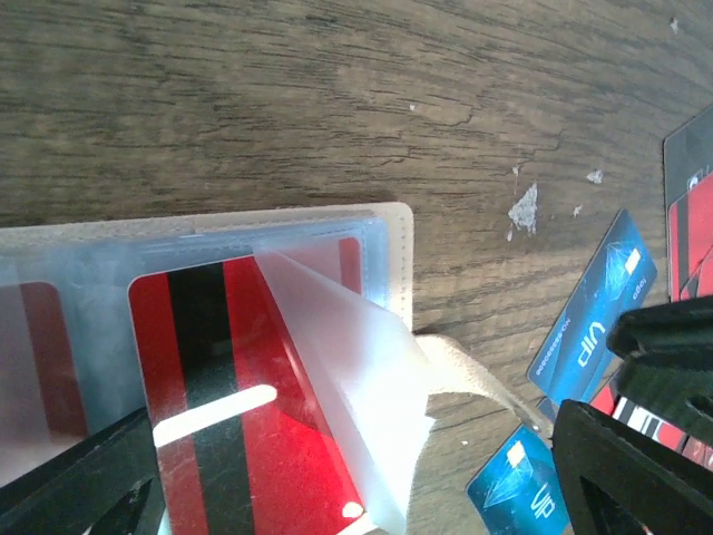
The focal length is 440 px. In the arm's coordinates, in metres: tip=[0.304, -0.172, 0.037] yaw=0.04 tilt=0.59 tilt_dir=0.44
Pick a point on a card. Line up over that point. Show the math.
Card: pixel (573, 359)
Spot straight below the gripper: (331, 401)
Error right in the image ≈ 0.125 m
Error up in the image ≈ -0.025 m, ignoring height (the point only appears above the landing spot because of the viewpoint)
Image right, in the arm's axes = (cos(yaw), sin(yaw)) = (cos(0.04), sin(0.04)) = (0.999, 0.040)
Image up, in the arm's axes = (-sin(yaw), cos(yaw)) = (-0.040, 0.999)
Move = error right × image right + error up × image up = 0.125 × (0.999, 0.040) + (-0.025) × (-0.040, 0.999) = (0.126, -0.020) m
Target = tip + move = (0.304, -0.172) + (0.126, -0.020) = (0.430, -0.192) m
Distance to move = √(0.126² + (-0.020)²) = 0.128 m
Lined up before moving (within 0.02 m)? 0.128 ≥ 0.02, so no
